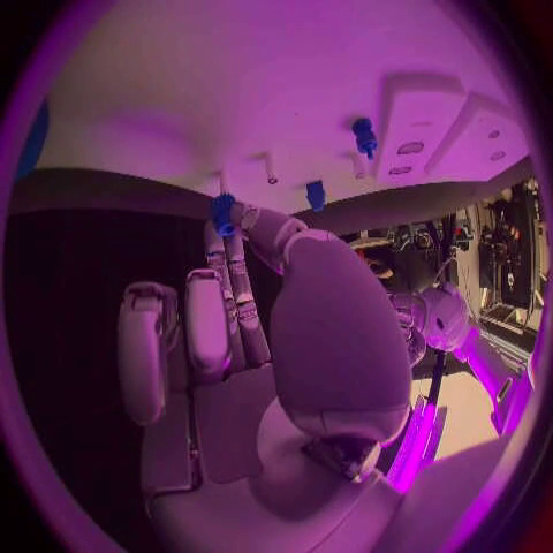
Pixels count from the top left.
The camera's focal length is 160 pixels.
I need to know if pixel <234, 181> is closer than 0.07 metres to the camera. Answer yes or no.
=> No
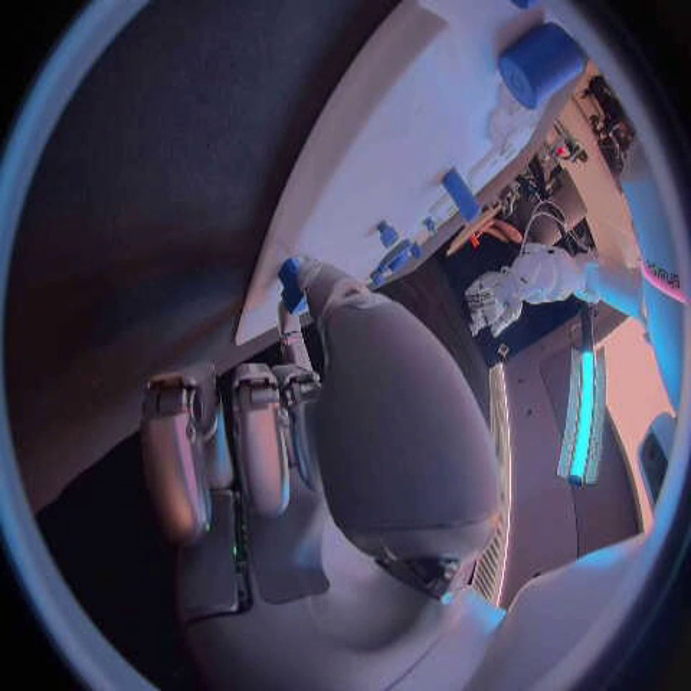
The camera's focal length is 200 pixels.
I need to know if pixel <292, 219> is closer than 0.037 metres to the camera. Answer yes or no.
=> No
